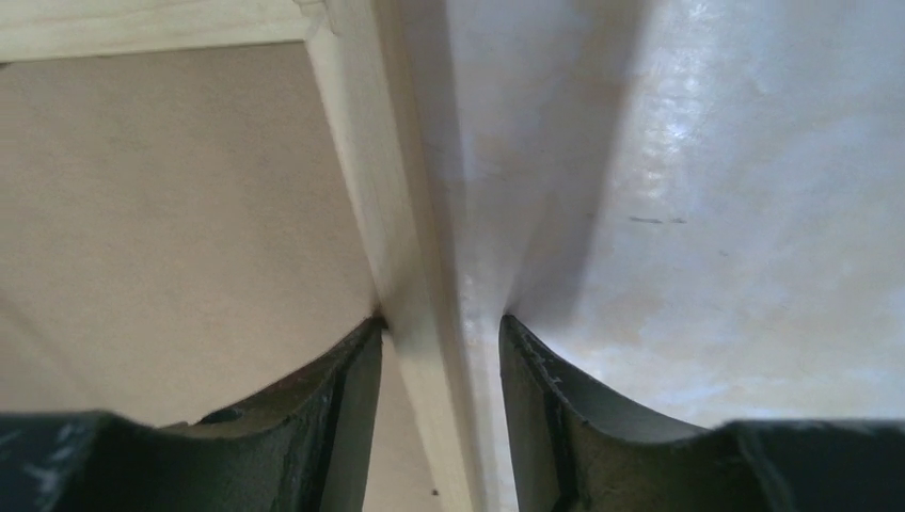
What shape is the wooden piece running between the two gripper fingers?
A long, straight, narrow bar
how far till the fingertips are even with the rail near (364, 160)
0.9 centimeters
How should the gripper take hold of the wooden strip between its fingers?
Close squarely across its narrow width
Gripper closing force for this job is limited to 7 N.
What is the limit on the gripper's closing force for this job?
7 N
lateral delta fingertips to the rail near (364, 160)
Left 1.7 centimeters
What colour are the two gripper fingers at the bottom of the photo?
The gripper fingers are black.
